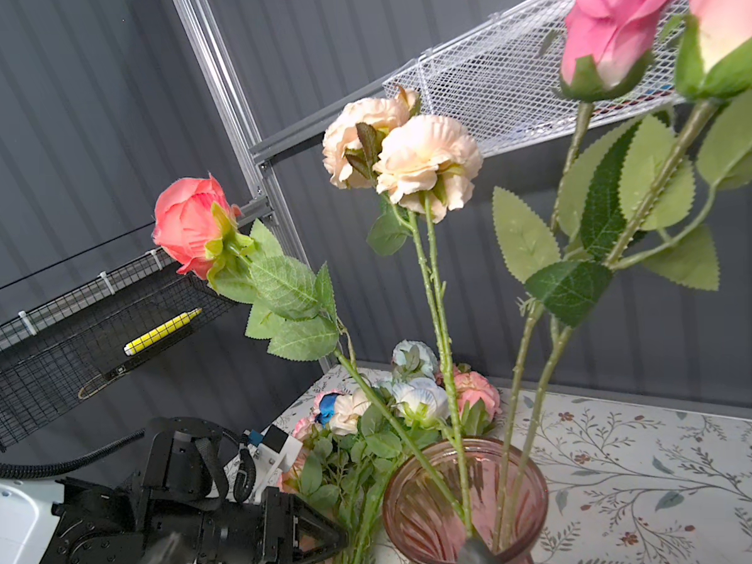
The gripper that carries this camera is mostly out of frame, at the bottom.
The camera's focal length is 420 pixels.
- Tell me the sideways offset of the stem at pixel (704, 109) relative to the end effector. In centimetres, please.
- 16.0 centimetres to the right to line up with the stem at pixel (704, 109).
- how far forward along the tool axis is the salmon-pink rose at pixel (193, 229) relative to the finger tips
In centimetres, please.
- 25.2 centimetres or so.
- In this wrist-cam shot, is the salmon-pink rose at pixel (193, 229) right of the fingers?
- no
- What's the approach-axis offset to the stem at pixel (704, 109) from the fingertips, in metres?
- 0.127 metres more.
